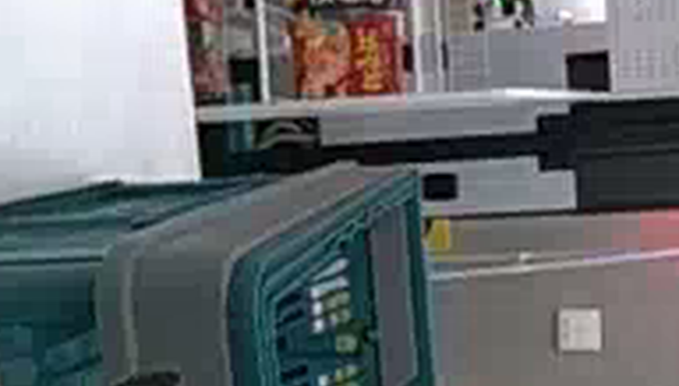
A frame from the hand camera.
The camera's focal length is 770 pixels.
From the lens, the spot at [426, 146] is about 1.54 m away.
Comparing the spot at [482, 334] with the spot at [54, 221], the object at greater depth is the spot at [482, 334].
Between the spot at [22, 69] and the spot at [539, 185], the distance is 1.87 m.
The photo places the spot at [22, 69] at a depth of 0.56 m.
